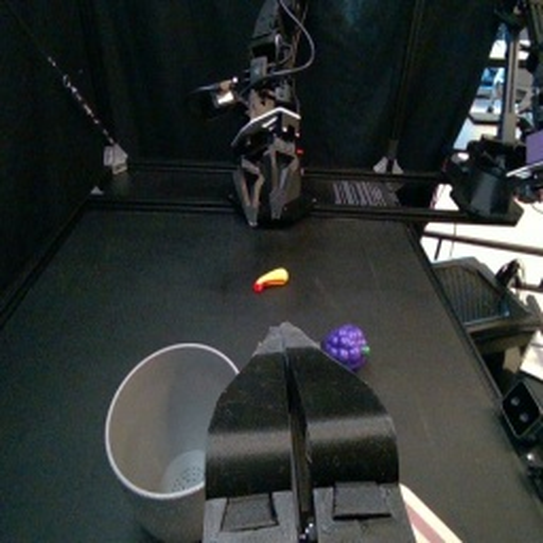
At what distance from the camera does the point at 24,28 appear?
58.8 cm.
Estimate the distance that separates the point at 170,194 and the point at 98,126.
Around 22.2 cm, point to point.
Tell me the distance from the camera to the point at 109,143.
Estimated at 86.4 cm.
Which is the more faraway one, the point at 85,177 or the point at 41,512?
The point at 85,177 is the more distant one.
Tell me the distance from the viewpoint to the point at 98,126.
The point at 98,126 sits about 82.0 cm away.
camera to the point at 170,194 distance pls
The point at 170,194 sits about 82.1 cm away.
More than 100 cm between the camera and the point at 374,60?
Nope
